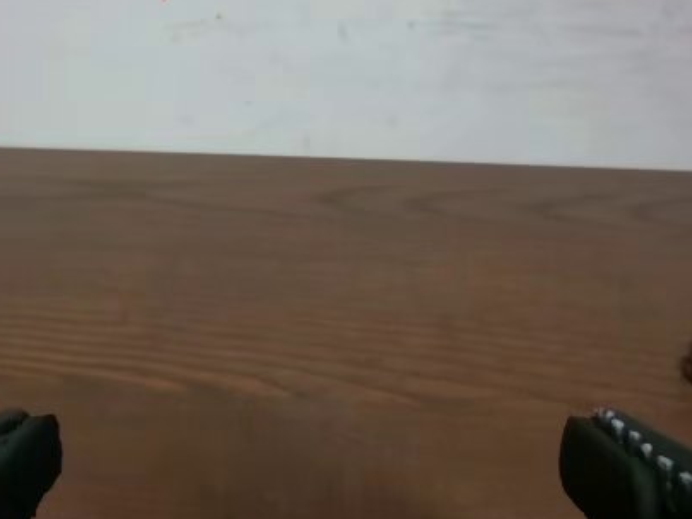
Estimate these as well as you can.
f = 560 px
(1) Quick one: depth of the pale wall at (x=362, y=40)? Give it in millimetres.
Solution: 548
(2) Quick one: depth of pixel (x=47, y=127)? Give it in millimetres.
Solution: 603
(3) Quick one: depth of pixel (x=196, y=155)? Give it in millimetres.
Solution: 609
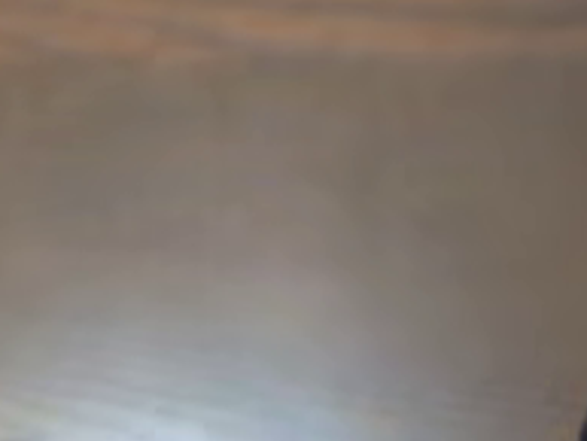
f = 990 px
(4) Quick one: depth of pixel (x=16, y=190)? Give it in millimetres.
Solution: 456
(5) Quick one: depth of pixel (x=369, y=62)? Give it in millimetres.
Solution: 435
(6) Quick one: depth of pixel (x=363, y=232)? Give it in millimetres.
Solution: 433
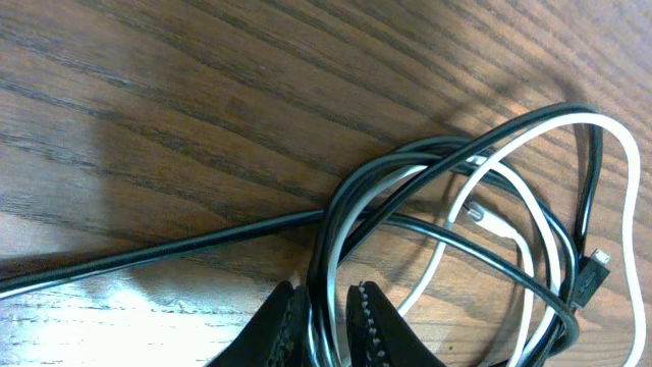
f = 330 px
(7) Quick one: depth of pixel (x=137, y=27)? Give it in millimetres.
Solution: 73
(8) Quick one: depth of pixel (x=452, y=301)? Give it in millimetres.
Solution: 137
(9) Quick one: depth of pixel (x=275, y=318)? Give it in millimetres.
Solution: 70
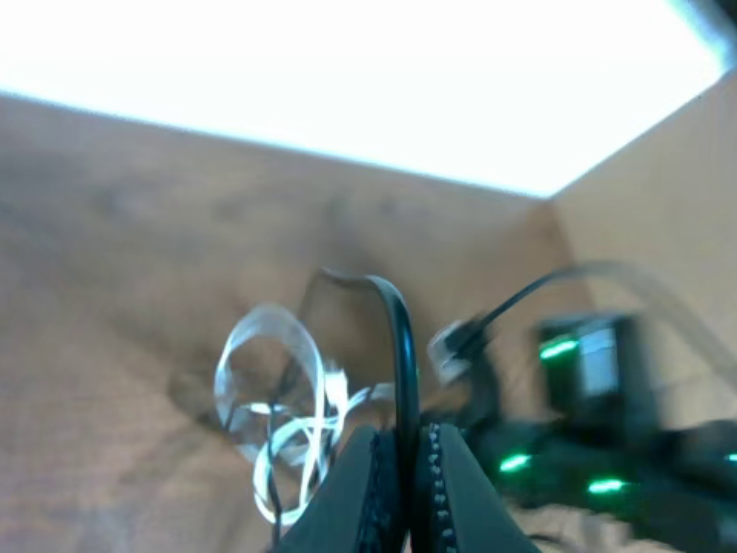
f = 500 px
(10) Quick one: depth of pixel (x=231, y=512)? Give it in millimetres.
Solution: 395
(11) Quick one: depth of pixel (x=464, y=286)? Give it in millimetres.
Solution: 699
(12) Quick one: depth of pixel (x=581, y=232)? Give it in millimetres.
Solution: 928
